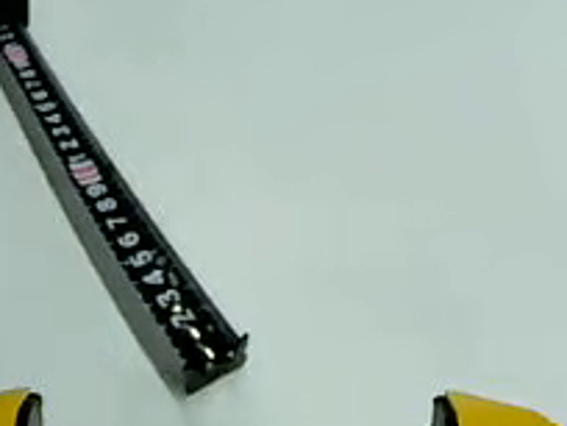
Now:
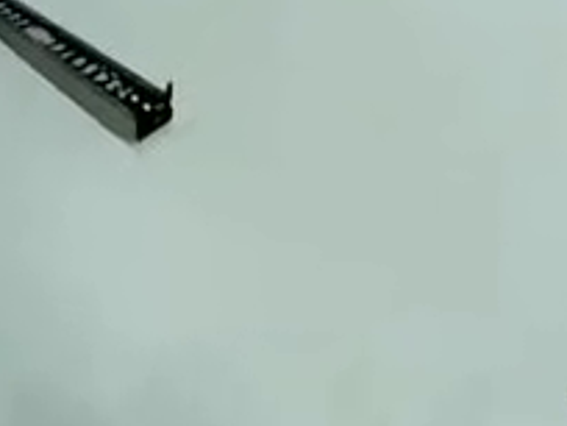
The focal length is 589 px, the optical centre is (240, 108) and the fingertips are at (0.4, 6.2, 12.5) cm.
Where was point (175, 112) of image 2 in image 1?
[246, 361]
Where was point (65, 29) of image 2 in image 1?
[120, 174]
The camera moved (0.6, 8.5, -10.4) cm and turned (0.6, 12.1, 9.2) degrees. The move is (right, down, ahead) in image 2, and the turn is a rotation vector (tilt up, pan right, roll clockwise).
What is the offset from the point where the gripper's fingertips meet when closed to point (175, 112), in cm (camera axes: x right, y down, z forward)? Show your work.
Same point in image 1: (246, 361)
Lens distortion: noticeable, but triangulation still works here
With the camera's turn undone = (246, 361) rotated by (-0.6, -12.1, -9.2) degrees = (162, 377)
Disparity in y = 377 - 112 = 265 px
Pixels from centre = 377 - 108 = 269 px
Depth = (focal length * move down - pixels from centre * move ahead) / disparity = (589 * 8.5 - 269 * (-10.4)) / 265 = (5006.5 - (-2797.6)) / 265 = 7804.1 / 265 = 29.4 cm
Right of the camera = (x - centre x) * depth / focal length = (175 - 240) * 29.4 / 589 = -3.2 cm
Down from the camera = (y - centre y) * depth / focal length = (112 - 108) * 29.4 / 589 = 0.2 cm
Offset = (right, down, depth) - fingertips = (-3.2, 0.2, 29.4) - (0.4, 6.2, 12.5) = (-3.6, -6.0, 16.9) cm
Would the fingertips close on that exact spot? no
